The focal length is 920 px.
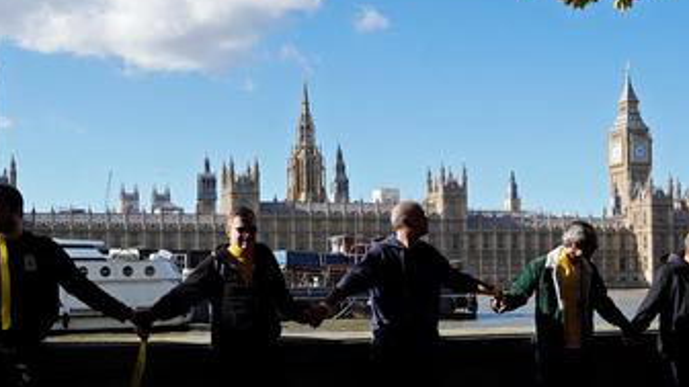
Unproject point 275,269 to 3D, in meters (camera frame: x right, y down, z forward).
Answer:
(-0.34, 0.37, 4.51)

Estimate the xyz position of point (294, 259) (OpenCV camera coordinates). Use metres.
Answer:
(-2.22, 2.87, 40.10)

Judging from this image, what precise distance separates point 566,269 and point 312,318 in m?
1.40

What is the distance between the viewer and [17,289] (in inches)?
161

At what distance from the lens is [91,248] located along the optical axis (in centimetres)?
2189

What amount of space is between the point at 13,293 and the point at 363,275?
1.70 m

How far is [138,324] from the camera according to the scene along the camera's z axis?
4.28 meters

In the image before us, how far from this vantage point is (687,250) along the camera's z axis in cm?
535

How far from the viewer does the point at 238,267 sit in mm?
4453

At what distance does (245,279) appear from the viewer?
4439 millimetres

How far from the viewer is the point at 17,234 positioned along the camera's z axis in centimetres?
419

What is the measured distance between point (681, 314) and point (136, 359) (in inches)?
118

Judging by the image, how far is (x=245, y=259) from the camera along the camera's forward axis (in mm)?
4484

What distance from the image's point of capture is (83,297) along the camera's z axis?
4.23 m

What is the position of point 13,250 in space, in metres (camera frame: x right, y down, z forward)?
(-1.53, 0.26, 4.13)
